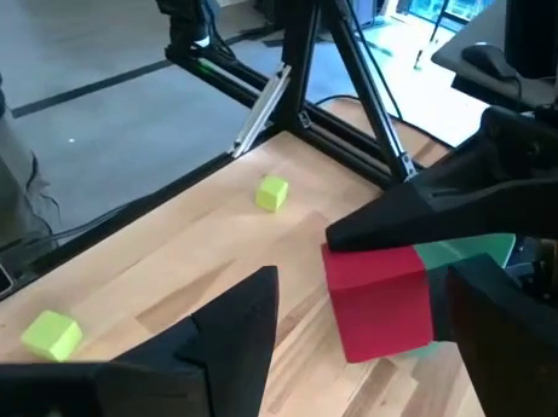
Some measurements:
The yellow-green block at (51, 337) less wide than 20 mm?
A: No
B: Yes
A
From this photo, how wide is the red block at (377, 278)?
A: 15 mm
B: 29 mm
B
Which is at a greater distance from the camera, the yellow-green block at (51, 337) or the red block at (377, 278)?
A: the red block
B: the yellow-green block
B
